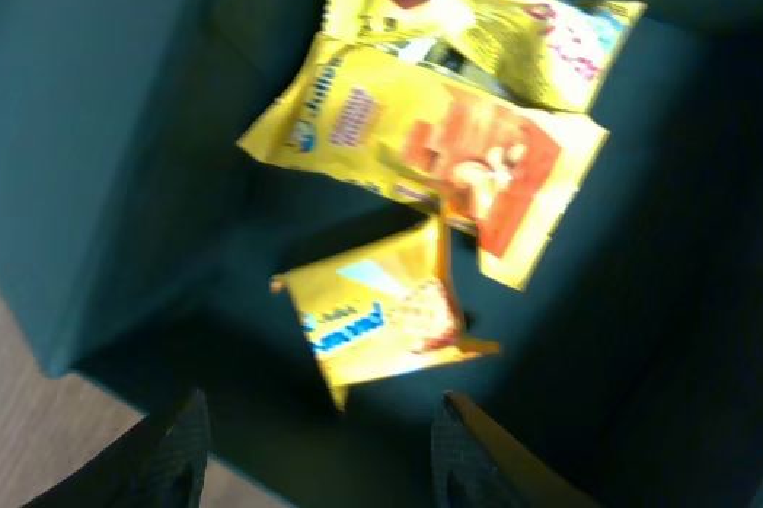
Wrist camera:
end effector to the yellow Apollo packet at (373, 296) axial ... 3.2in
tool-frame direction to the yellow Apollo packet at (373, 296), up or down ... down
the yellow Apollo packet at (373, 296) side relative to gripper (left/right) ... right
